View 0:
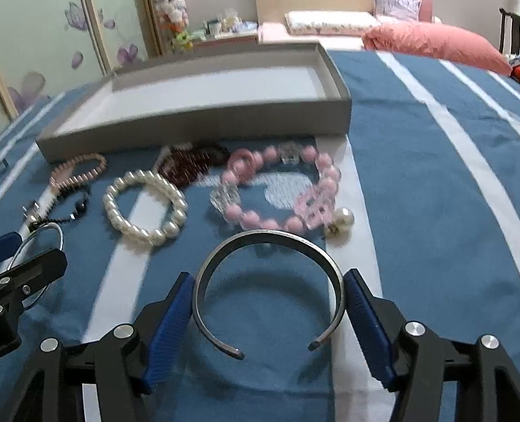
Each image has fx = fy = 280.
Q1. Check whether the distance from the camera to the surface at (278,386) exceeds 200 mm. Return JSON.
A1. {"value": false}

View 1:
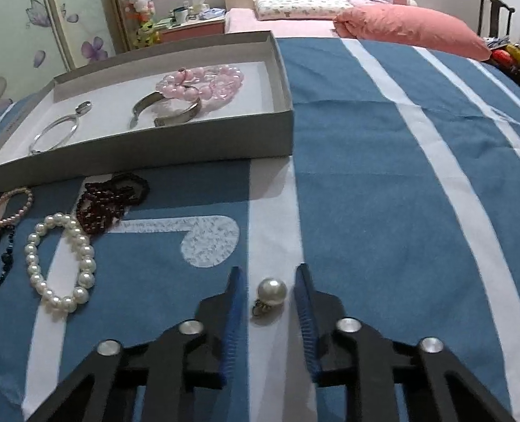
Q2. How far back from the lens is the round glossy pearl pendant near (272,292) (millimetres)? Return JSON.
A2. {"value_mm": 118}

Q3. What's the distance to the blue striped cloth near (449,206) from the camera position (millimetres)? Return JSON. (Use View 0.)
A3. {"value_mm": 156}

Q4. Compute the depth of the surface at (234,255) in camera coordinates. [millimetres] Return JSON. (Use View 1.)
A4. {"value_mm": 140}

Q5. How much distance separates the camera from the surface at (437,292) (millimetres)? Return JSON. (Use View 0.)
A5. {"value_mm": 120}

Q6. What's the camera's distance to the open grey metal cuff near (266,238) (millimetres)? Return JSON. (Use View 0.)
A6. {"value_mm": 137}

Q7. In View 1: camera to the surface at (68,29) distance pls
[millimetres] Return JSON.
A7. {"value_mm": 1035}

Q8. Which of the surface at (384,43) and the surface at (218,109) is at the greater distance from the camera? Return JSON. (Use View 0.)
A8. {"value": "surface at (384,43)"}

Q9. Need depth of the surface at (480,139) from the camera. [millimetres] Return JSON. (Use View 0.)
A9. {"value_mm": 203}

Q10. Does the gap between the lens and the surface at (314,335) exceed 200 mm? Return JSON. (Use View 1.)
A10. {"value": false}

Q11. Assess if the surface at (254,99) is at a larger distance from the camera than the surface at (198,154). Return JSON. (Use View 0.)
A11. {"value": true}

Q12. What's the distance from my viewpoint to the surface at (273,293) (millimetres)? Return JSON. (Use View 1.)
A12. {"value_mm": 118}

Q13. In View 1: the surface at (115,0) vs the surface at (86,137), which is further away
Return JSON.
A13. {"value": "surface at (115,0)"}

